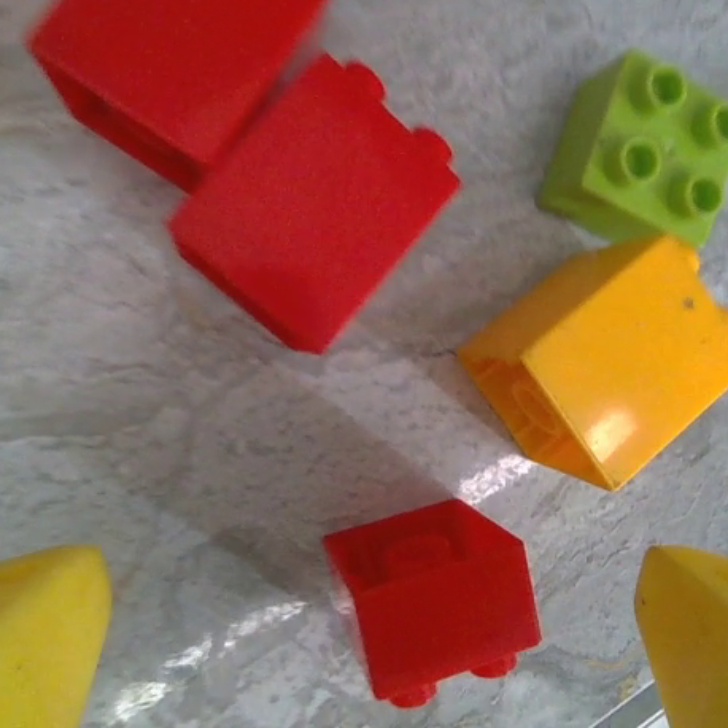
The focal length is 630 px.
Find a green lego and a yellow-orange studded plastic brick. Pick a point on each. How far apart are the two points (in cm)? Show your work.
Green lego: pixel (647, 148), depth ≈ 12.3 cm
Yellow-orange studded plastic brick: pixel (612, 355), depth ≈ 11.2 cm
Difference across the image ≈ 4.2 cm
Depth difference = 12.3 − 11.2 = 1.1 cm
Straight-line distance = √(difference across the image² + depth difference²) = √(4.2² + 1.1²) = 4.3 cm
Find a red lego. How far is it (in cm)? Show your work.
Position in the image: (436, 577)
Opposite edges: (358, 625), (528, 569)
Apparent span = √((528 − 358)² + (625 − 569)²) = 179 px
Real span ≈ 3.1 cm
Depth = focal length × real span ÷ apparent span = 630 × 3.1 ÷ 179 = 10.9 cm
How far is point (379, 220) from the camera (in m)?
0.101
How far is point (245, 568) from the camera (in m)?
0.128
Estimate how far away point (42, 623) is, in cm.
7.6
